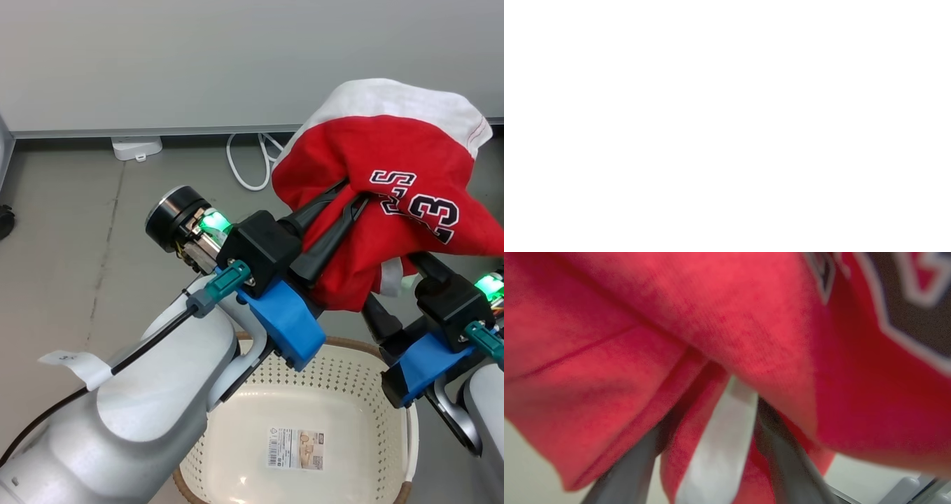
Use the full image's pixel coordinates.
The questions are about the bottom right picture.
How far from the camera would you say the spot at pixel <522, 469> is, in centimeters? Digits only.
50

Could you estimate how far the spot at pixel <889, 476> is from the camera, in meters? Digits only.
0.57

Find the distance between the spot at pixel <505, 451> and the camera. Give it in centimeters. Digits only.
53

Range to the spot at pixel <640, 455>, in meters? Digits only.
0.07

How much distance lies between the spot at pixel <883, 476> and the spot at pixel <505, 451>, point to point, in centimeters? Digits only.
106

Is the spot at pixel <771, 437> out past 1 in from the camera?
yes

